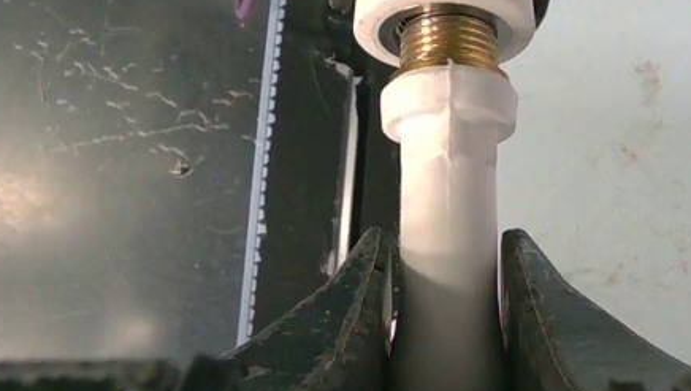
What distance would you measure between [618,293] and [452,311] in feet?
1.434

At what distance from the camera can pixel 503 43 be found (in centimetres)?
13.8

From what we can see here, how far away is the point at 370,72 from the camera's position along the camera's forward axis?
0.549 metres

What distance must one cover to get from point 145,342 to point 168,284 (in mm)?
48

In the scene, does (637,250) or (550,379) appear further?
(637,250)

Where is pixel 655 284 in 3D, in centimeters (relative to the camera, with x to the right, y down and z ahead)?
(23.8, 6.9, 50.0)

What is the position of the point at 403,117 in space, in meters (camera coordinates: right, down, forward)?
(0.011, -0.015, 0.130)

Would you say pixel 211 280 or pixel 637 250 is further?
pixel 211 280

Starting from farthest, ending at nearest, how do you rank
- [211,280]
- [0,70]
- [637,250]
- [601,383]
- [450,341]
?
[0,70] → [211,280] → [637,250] → [450,341] → [601,383]

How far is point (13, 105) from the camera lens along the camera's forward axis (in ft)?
1.964

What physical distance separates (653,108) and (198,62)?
0.368 metres

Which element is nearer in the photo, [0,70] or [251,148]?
[251,148]

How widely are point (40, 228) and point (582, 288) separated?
0.431 metres

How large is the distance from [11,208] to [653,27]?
536 mm

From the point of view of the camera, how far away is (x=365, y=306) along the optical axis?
0.334 feet

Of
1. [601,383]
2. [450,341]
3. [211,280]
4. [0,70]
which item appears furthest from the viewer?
[0,70]

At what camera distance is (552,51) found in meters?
0.527

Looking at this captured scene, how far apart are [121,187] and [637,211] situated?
40.9 centimetres

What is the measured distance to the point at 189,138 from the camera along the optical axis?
1.871 ft

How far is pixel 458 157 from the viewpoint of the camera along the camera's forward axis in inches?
4.87

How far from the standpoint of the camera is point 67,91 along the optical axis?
592 mm

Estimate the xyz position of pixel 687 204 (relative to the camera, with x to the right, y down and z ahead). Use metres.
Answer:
(0.266, 0.008, 0.500)

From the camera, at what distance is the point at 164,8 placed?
22.95 inches
